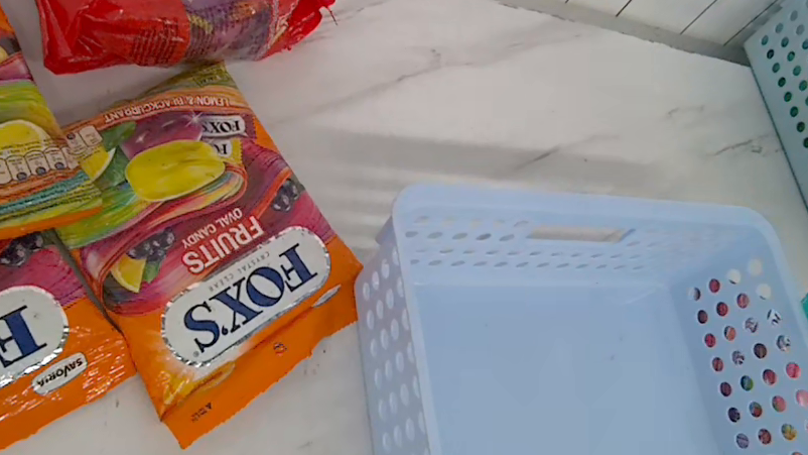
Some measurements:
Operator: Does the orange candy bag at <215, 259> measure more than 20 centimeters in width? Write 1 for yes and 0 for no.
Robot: 0
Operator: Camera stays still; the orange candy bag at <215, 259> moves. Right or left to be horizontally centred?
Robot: right
